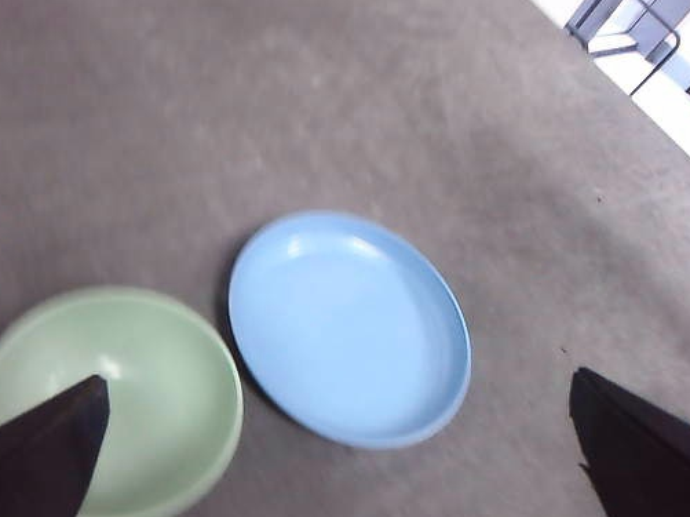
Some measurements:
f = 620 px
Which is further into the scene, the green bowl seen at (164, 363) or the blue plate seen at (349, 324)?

blue plate

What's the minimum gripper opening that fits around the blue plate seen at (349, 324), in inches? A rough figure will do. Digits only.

8

